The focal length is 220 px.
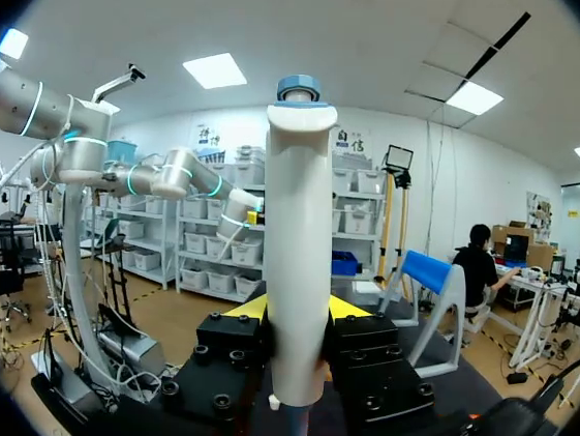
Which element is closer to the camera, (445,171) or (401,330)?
(401,330)

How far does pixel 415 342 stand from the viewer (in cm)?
49.2

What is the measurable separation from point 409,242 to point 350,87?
81.66 inches

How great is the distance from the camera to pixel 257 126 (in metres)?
2.818

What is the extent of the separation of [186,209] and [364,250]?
2.238 meters

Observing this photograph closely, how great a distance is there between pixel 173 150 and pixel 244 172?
5.318 ft

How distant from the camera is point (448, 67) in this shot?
130.4 centimetres

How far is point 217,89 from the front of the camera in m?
2.387

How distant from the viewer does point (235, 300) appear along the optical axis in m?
2.313

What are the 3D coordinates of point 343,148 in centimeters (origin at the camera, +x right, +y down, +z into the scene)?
(68.7, -89.4, 265.6)

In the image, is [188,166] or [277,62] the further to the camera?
[277,62]

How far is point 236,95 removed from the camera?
2.565 m

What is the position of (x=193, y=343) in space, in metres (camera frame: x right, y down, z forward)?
(-0.811, 1.038, 1.474)

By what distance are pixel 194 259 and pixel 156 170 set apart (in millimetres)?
2290

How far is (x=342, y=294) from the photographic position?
0.932 metres

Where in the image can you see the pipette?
(297, 234)

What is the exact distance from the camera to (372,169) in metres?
2.599

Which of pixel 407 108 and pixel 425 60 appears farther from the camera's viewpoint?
pixel 407 108
